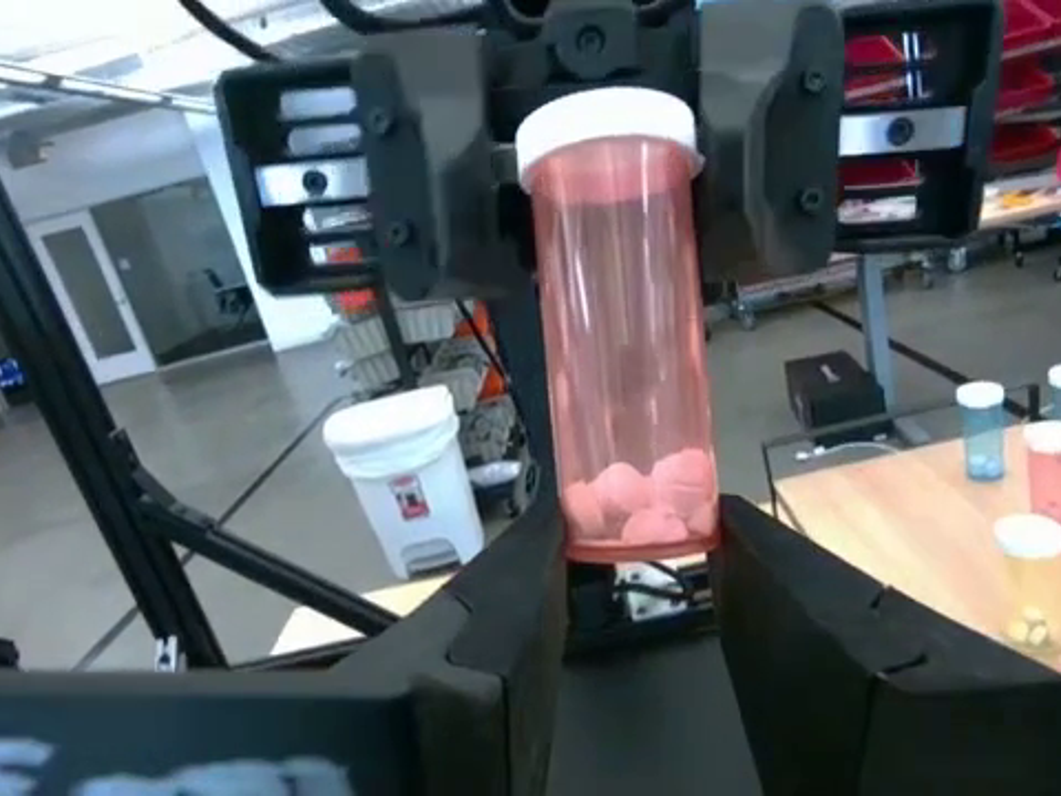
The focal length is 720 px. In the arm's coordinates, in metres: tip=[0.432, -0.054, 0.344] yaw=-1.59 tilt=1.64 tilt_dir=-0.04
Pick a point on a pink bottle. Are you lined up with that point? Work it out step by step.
Pink bottle: at (620, 332)
Going straight down, the gripper lands at: (633, 522)
Offset right in the image ≈ 0.005 m
Offset up in the image ≈ 0.002 m
Image right, in the arm's axes = (cos(yaw), sin(yaw)) = (cos(-1.59), sin(-1.59)) = (-0.019, -1.000)
Image up, in the arm's axes = (-sin(yaw), cos(yaw)) = (1.000, -0.019)
Move = offset right × image right + offset up × image up = 0.005 × (-0.019, -1.000) + 0.002 × (1.000, -0.019) = (0.002, -0.005) m
Target = tip + move = (0.432, -0.054) + (0.002, -0.005) = (0.434, -0.059) m
Distance to move = √(0.002² + (-0.005)²) = 0.005 m
Lined up (within 0.02 m)? 0.005 < 0.02, so yes
